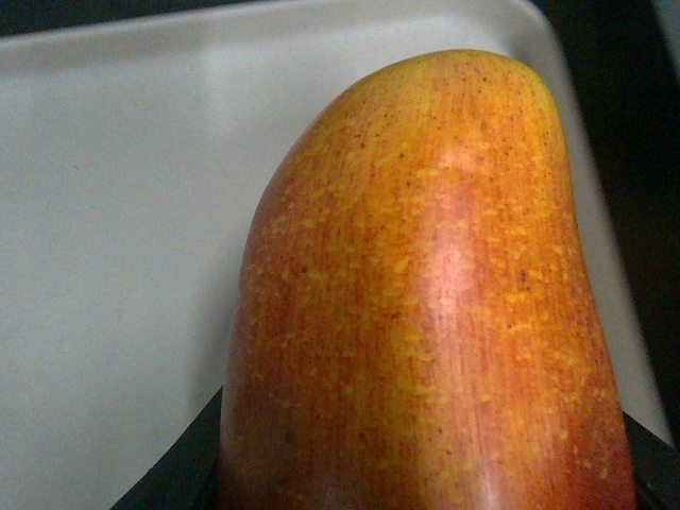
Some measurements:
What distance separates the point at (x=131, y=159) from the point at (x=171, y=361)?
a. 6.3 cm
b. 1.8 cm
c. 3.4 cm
a
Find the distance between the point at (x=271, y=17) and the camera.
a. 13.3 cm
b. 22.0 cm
a
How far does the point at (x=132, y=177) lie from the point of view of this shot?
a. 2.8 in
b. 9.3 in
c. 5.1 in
c
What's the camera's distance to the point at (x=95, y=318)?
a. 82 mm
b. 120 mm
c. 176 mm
b
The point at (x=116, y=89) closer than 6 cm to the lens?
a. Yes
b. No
b
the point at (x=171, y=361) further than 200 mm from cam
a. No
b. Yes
a
